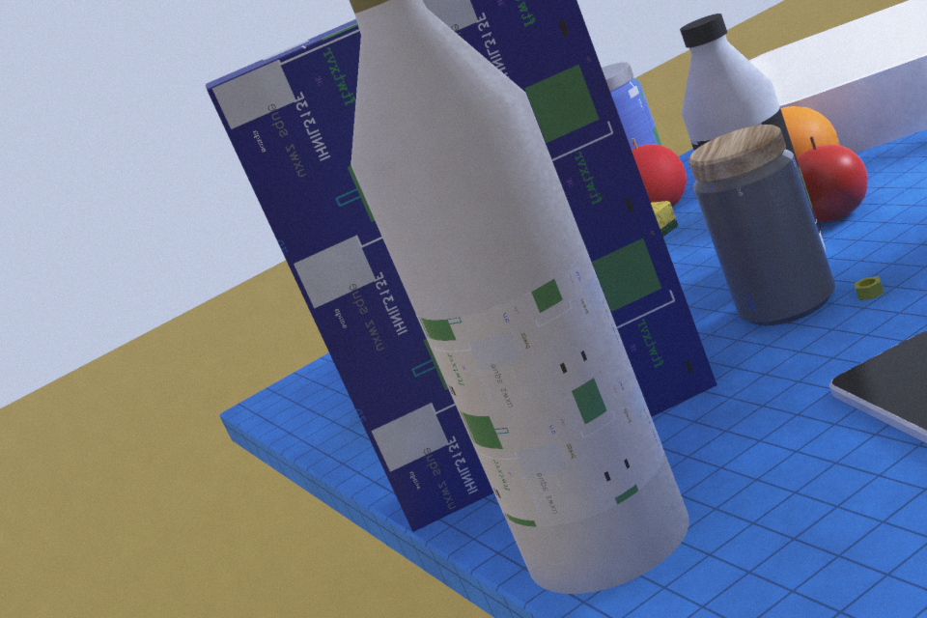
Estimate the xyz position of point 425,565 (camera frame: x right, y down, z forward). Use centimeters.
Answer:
(-2.3, 15.4, 74.2)

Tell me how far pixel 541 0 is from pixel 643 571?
31.3 cm

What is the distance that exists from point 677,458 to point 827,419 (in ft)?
0.277

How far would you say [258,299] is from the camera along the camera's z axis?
16.357 ft

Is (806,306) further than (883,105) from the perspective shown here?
No

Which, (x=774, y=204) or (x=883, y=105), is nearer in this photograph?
(x=774, y=204)

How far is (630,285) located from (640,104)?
48.6cm

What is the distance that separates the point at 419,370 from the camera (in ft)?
2.351

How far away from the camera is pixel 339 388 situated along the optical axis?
1.037m

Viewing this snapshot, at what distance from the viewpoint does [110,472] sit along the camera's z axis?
368.1cm

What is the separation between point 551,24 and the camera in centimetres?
68.8

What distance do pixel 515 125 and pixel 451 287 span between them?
0.255 feet

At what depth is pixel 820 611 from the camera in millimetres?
523

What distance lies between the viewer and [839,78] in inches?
50.99

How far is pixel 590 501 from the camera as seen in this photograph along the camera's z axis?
587mm

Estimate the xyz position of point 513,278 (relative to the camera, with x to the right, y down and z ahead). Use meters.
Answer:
(0.022, -0.014, 0.553)

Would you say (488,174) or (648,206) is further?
(648,206)

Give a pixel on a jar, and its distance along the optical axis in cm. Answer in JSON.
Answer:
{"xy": [762, 225], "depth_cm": 77.8}
